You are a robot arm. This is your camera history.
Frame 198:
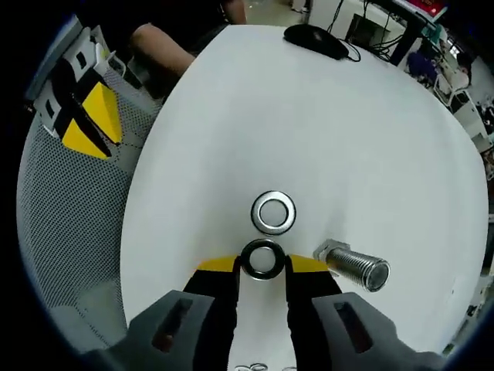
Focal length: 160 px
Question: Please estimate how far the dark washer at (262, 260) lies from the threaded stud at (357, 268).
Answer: roughly 7.6 centimetres

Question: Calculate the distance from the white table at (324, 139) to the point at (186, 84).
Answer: roughly 18.5 centimetres

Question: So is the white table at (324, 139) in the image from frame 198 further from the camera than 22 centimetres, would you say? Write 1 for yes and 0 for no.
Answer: 0

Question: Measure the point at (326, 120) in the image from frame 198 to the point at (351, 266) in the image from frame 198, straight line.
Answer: roughly 13.9 centimetres

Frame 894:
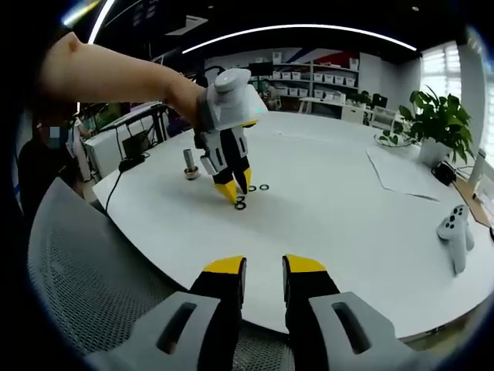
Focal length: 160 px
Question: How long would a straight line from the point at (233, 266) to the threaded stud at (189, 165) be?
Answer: roughly 31.1 centimetres

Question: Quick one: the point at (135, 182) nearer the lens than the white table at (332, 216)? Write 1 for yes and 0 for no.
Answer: 0

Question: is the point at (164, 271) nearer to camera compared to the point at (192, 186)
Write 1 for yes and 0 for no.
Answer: 1

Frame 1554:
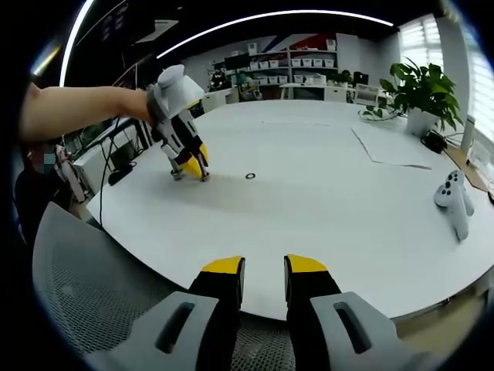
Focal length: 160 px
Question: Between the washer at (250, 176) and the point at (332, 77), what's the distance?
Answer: roughly 357.4 centimetres

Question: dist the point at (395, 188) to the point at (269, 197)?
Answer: roughly 24.9 centimetres

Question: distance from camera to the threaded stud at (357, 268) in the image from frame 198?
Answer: roughly 6.9 centimetres

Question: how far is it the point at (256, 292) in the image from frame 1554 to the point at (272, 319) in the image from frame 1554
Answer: roughly 3.6 centimetres

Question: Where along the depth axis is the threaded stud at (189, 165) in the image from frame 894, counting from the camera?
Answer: roughly 35.1 centimetres

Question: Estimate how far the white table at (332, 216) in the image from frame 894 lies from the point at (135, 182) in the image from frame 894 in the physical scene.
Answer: roughly 48.5 centimetres

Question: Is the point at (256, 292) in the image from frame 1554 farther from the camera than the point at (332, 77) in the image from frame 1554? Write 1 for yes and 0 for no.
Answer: 0

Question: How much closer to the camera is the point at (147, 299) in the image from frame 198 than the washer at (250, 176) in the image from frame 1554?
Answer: 20.7 centimetres

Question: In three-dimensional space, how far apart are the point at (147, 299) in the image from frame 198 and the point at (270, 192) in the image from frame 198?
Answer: roughly 17.4 centimetres

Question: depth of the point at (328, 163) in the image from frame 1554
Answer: roughly 32.4 centimetres

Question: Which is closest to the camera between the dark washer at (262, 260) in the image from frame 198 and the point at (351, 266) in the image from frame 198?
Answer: the point at (351, 266) in the image from frame 198

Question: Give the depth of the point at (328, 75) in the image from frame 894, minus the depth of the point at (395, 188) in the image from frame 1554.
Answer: 352.9 centimetres

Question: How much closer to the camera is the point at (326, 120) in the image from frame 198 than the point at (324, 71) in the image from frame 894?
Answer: 360.4 centimetres

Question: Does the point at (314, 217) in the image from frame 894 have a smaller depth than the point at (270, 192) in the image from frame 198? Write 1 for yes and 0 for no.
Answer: 0

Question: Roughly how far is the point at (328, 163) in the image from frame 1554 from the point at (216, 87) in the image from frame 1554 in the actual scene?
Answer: roughly 496.4 centimetres

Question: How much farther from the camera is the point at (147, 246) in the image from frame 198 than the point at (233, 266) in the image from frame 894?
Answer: 3.6 centimetres

